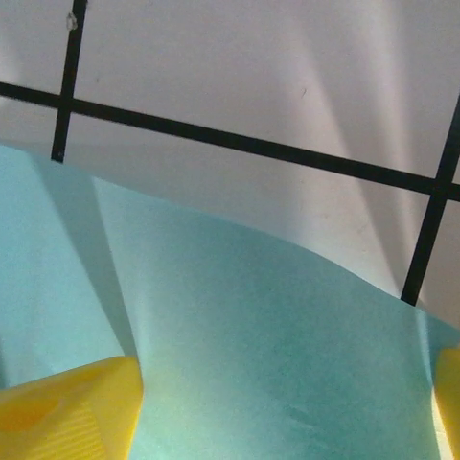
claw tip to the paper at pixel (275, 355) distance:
0.5 cm.
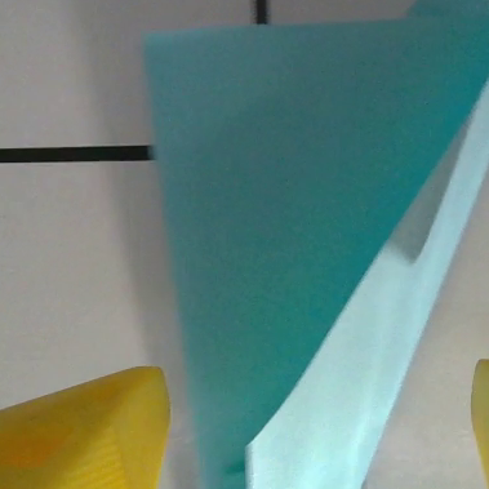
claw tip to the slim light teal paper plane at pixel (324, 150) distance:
5.6 cm.
